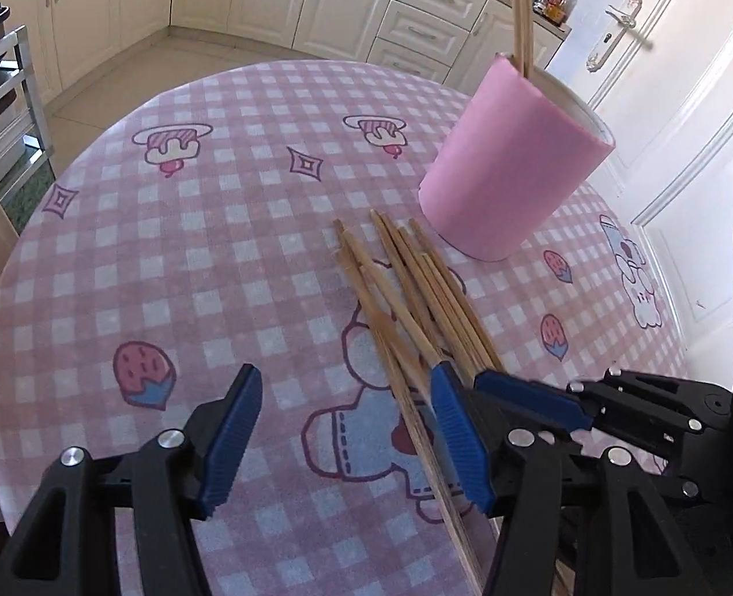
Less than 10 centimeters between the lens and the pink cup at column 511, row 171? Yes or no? No
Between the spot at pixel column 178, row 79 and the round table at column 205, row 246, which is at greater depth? Between the spot at pixel column 178, row 79 and the round table at column 205, row 246, the greater distance from the camera belongs to the spot at pixel column 178, row 79.
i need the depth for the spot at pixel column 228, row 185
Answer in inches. Along the camera's viewing axis, the spot at pixel column 228, row 185 is 7.1 inches out.
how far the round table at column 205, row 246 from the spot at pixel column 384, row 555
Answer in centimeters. A string stretched from the round table at column 205, row 246 to the spot at pixel column 384, row 555 would measure 16.2 centimeters.
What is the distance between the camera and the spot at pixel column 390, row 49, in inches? The spot at pixel column 390, row 49 appears at a camera distance of 56.4 inches.
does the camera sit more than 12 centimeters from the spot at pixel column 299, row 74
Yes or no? Yes
